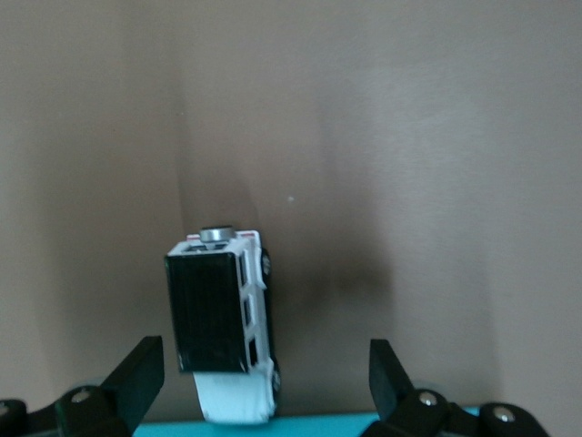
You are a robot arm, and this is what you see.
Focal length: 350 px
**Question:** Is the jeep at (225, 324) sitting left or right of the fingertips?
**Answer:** left

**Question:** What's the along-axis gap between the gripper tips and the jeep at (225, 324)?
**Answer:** 2.5 centimetres

